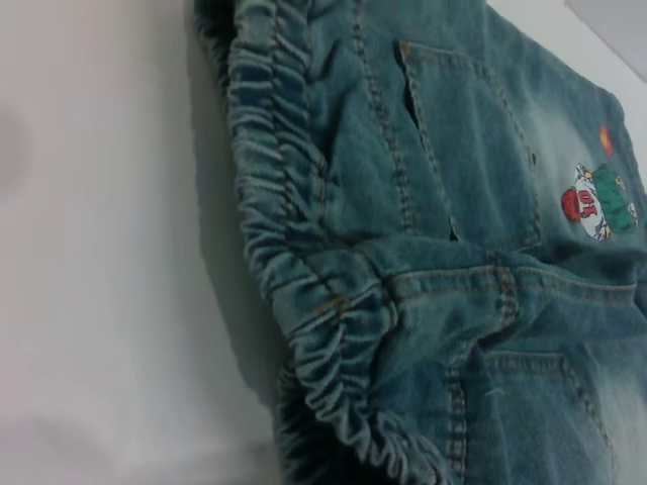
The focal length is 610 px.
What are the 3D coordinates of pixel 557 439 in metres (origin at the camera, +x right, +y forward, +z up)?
(0.135, 0.349, -0.109)

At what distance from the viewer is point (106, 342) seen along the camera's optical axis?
0.190m

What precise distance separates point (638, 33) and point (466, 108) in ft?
1.058

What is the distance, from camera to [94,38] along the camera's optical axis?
220 mm

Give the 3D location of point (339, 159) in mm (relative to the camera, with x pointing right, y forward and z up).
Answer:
(10, 276, 38)

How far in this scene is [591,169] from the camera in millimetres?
517

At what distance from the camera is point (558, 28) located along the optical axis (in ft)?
1.836

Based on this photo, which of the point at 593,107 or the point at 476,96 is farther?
the point at 593,107

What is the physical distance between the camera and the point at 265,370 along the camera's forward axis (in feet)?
0.763

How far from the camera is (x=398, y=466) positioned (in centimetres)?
23.6

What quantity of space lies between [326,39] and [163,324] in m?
0.161

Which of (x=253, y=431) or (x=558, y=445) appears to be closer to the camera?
(x=253, y=431)

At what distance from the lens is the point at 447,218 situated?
32.8cm

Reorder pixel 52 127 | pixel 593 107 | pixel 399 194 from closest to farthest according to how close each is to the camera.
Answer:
pixel 52 127 < pixel 399 194 < pixel 593 107

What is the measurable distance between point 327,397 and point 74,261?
96mm

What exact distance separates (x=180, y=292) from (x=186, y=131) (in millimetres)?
64

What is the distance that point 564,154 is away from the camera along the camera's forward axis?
19.00 inches

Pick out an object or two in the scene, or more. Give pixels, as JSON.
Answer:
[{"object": "puckered waist", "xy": [294, 254]}]
